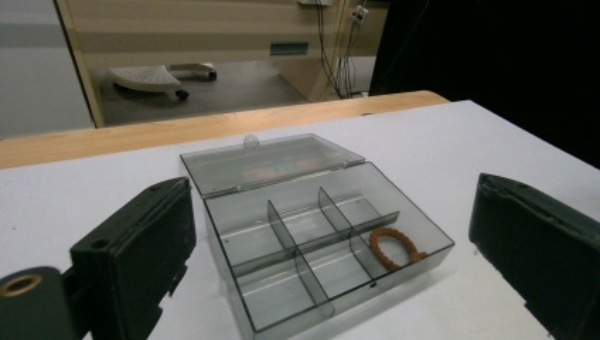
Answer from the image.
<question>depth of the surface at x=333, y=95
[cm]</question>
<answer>About 181.4 cm</answer>
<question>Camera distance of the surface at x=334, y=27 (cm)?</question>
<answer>About 153.5 cm</answer>
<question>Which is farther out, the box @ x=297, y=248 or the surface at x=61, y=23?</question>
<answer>The surface at x=61, y=23</answer>
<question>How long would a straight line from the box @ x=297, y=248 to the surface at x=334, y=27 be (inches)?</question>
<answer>About 59.4 in</answer>
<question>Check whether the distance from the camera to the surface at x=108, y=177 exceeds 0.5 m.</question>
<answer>No</answer>
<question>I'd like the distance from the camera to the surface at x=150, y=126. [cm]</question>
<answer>About 44.4 cm</answer>
